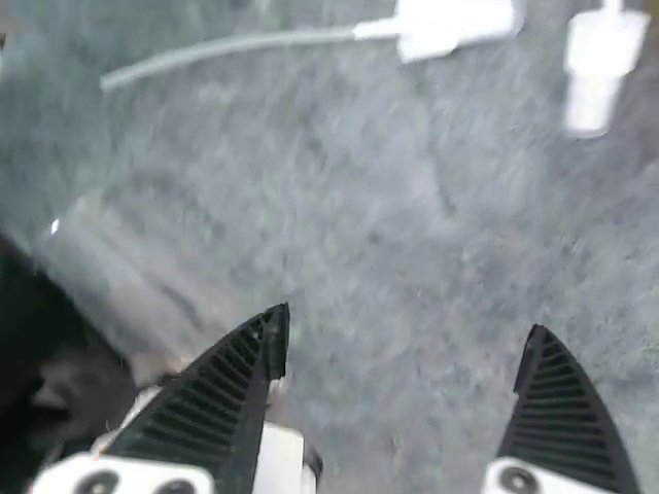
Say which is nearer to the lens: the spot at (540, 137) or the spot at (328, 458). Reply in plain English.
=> Of the two, the spot at (540, 137) and the spot at (328, 458), the one nearest the camera is the spot at (540, 137).
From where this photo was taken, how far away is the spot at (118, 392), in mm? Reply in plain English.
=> The spot at (118, 392) has a depth from the camera of 221 mm.
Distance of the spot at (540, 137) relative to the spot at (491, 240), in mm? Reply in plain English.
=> The actual distance between the spot at (491, 240) and the spot at (540, 137) is close to 47 mm.
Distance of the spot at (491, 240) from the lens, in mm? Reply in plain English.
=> The camera sees the spot at (491, 240) at a depth of 203 mm.
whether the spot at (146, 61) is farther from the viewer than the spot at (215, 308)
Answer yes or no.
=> No
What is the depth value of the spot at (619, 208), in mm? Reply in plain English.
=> Measured from the camera, the spot at (619, 208) is 201 mm away.
